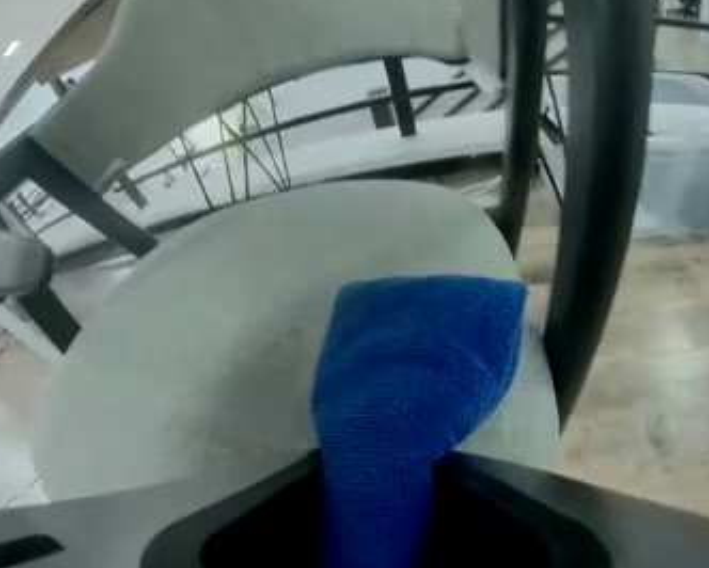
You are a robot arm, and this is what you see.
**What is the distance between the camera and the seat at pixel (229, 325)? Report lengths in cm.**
21.2 centimeters

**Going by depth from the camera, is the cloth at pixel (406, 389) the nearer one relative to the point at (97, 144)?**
yep

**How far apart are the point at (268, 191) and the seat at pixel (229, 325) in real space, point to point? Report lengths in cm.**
110.1 centimeters

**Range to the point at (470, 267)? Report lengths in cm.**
18.6 centimeters

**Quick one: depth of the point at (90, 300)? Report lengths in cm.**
138.5 centimeters

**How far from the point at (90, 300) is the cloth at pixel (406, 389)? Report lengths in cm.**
186.0 centimeters

